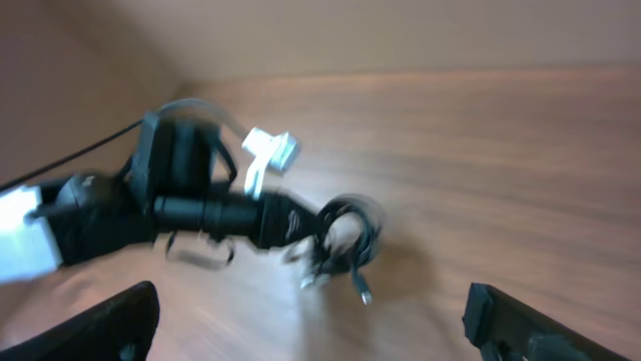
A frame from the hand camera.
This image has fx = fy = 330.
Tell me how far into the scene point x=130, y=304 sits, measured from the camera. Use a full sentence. Looking through the camera, point x=130, y=304 is about 0.080 m away.
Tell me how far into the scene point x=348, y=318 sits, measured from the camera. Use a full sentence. Looking through the camera, point x=348, y=318 is about 0.415 m away.
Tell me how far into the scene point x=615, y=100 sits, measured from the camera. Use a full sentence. Looking through the camera, point x=615, y=100 is about 0.413 m away.
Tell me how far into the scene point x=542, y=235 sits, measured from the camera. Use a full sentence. Looking through the camera, point x=542, y=235 is about 0.369 m away.
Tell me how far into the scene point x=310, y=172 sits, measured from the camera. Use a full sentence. Looking through the camera, point x=310, y=172 is about 0.576 m away.
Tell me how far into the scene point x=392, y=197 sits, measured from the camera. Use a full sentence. Looking through the camera, point x=392, y=197 is about 0.480 m away.
